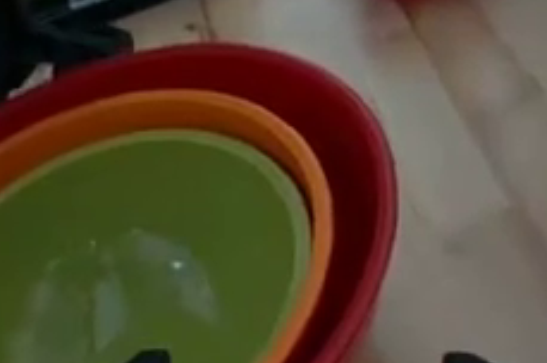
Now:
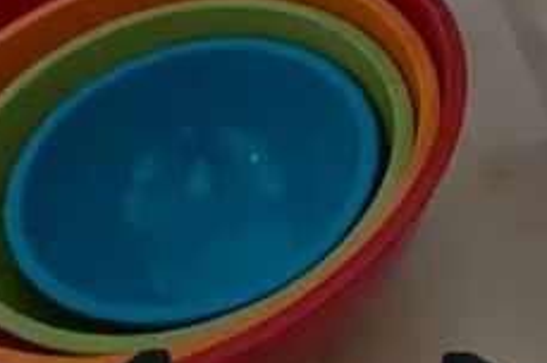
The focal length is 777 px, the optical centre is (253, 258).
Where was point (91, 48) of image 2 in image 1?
[55, 182]
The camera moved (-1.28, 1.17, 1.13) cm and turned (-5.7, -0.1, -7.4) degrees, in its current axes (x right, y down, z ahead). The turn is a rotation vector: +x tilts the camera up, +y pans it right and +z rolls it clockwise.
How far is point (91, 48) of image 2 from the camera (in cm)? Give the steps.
Same point in image 1: (55, 182)
Lens distortion: small
With the camera's turn undone = (55, 182) rotated by (5.7, 0.1, 7.4) degrees = (70, 78)
Shift in y = 78 − 48 = 30 px
Pixels from centre = 78 − 258 = -180 px
Depth = (focal length × move down − pixels from centre × move ahead) ÷ shift = (777 × 1.17 − (-180) × 1.13) ÷ 30 = (909.09 − (-203.4)) ÷ 30 = 1112.49 ÷ 30 = 37.1 cm
